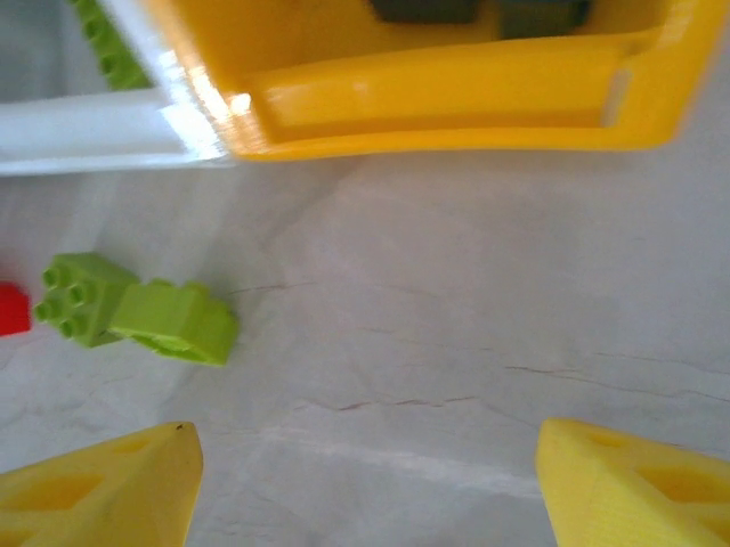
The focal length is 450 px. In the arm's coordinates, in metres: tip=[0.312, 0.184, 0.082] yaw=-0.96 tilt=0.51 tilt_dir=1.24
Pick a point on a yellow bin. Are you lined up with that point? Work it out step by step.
Yellow bin: at (456, 103)
Going straight down, the gripper lands at: (428, 363)
Gap right in the picture ≈ 0.016 m
Gap up in the picture ≈ 0.077 m
Picture right, in the arm's axes = (cos(yaw), sin(yaw)) = (cos(-0.96), sin(-0.96)) = (0.574, -0.819)
Picture up, in the arm's axes = (-sin(yaw), cos(yaw)) = (0.819, 0.574)
Move = gap right * picture right + gap up * picture up = 0.016 * (0.574, -0.819) + 0.077 * (0.819, 0.574) = (0.072, 0.031) m
Goal = tip + move = (0.312, 0.184) + (0.072, 0.031) = (0.384, 0.215) m
Length of the move = sqrt(0.072^2 + 0.031^2) = 0.078 m
Lined up (within 0.02 m)? 0.078 >= 0.02, so no
